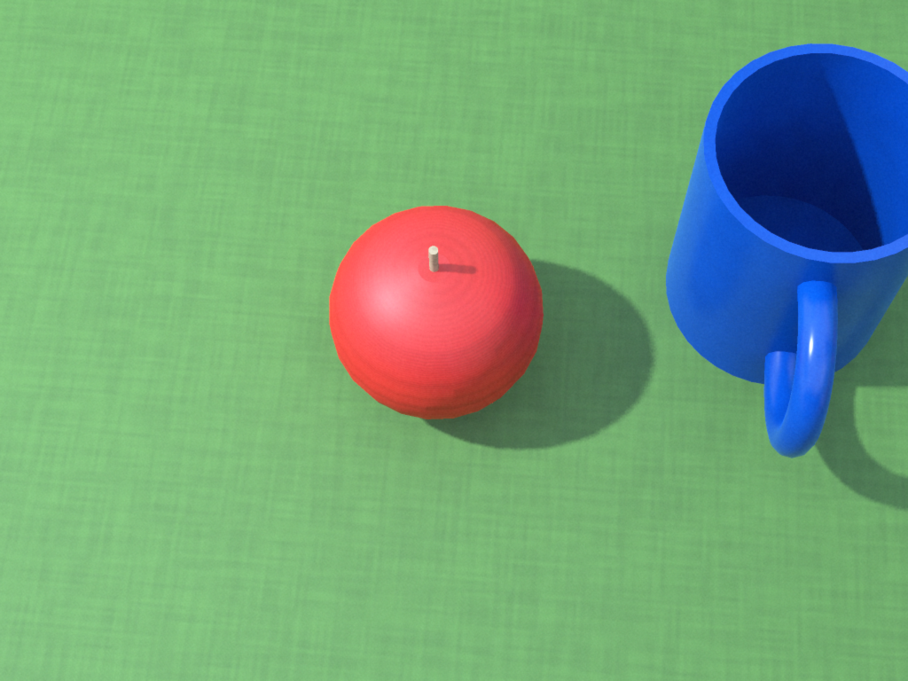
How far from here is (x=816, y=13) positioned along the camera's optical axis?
19.62 inches

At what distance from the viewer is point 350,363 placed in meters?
0.412

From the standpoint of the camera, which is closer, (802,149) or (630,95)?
(802,149)

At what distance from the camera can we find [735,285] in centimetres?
40.1

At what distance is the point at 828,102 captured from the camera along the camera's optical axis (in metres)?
0.416

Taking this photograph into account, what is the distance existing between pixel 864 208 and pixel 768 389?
6.8 centimetres

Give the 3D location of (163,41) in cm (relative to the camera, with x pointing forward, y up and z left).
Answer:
(49.6, 9.9, 9.6)

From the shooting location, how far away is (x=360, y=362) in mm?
407

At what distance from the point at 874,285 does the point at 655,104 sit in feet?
0.404

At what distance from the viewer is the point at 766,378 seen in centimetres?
42.3

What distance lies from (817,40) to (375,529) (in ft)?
0.719

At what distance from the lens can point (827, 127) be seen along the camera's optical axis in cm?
42.7

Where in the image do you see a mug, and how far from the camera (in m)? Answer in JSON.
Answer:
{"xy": [810, 190], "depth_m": 0.458}

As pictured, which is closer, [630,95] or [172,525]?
[172,525]

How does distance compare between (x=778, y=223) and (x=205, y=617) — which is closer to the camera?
(x=205, y=617)

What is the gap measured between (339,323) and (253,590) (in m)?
0.080

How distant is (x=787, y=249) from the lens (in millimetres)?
373

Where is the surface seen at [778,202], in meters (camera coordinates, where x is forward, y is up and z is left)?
(0.465, 0.043, -0.101)
